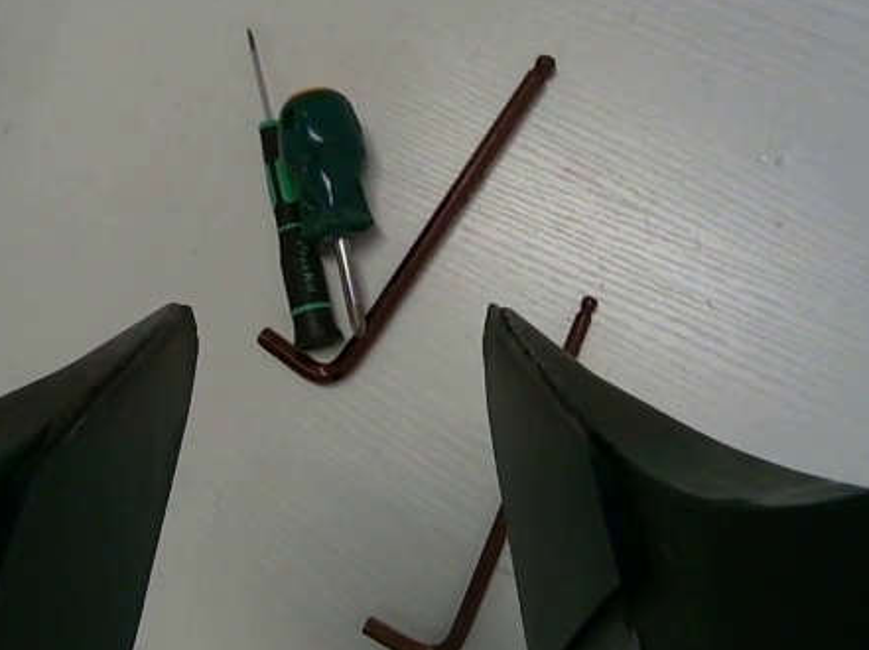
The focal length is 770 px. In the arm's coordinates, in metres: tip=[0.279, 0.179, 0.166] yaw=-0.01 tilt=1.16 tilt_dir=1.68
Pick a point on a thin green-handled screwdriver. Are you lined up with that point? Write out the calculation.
Thin green-handled screwdriver: pixel (286, 227)
Where the gripper would land if it went straight down: (465, 384)
Error right in the picture ≈ -0.069 m
Error up in the picture ≈ 0.062 m
Picture right, in the arm's axes = (cos(yaw), sin(yaw)) = (cos(-0.01), sin(-0.01)) = (1.000, -0.010)
Picture up, in the arm's axes = (-sin(yaw), cos(yaw)) = (0.010, 1.000)
Move = error right × picture right + error up × picture up = -0.069 × (1.000, -0.010) + 0.062 × (0.010, 1.000) = (-0.068, 0.063) m
Target = tip + move = (0.279, 0.179) + (-0.068, 0.063) = (0.211, 0.242) m
Distance to move = √((-0.068)² + 0.063²) = 0.093 m
Lined up (within 0.02 m)? 0.093 ≥ 0.02, so no
